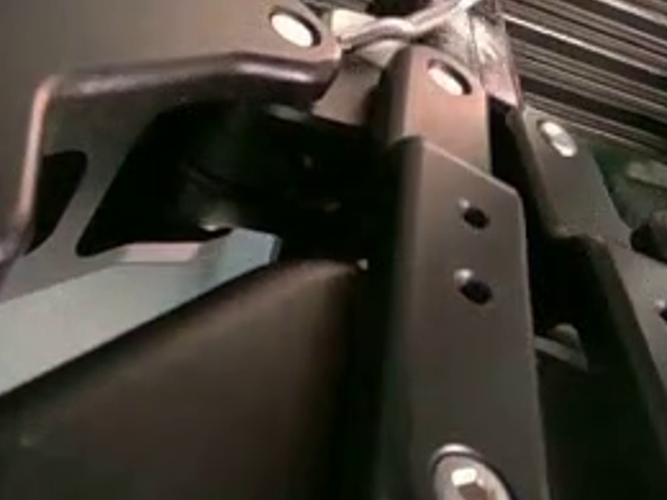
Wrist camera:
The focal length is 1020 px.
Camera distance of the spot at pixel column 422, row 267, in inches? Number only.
3.5
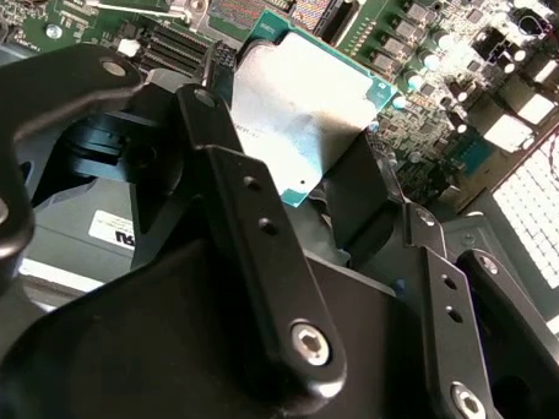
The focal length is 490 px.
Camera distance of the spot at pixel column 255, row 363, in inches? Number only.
2.6
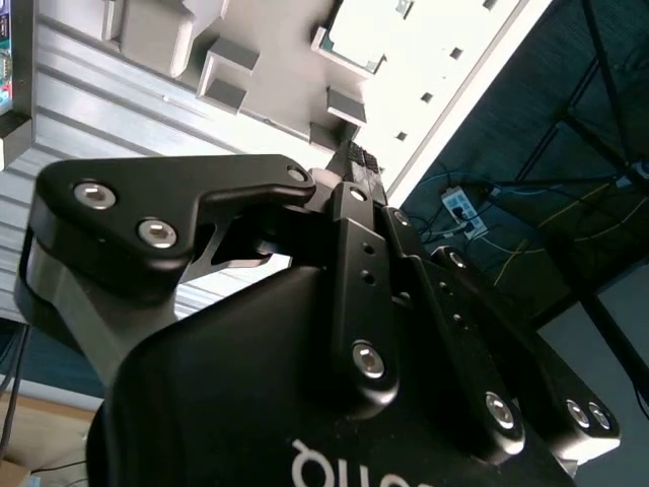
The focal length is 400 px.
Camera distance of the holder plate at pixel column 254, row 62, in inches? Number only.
11.7
